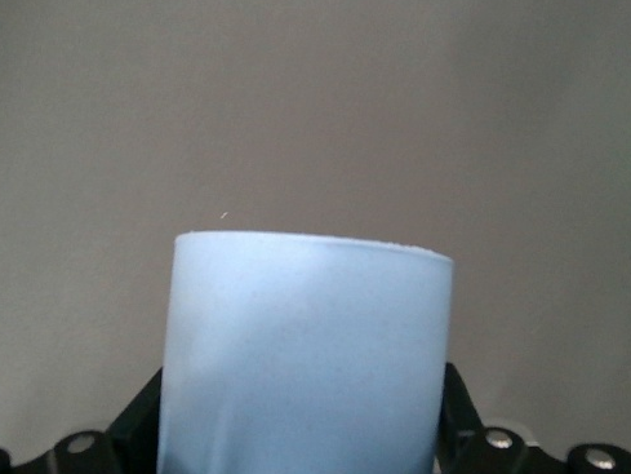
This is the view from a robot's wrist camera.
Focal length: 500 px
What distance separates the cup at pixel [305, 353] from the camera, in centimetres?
Close to 10.6 centimetres.
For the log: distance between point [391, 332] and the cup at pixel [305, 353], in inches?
0.8 inches
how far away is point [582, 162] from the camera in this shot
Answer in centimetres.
The camera is 49.5 centimetres from point [582, 162].
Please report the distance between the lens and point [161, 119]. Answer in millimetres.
467 millimetres from the camera.
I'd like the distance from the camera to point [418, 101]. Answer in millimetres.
I'd say 474 millimetres.
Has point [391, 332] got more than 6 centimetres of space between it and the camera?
Yes
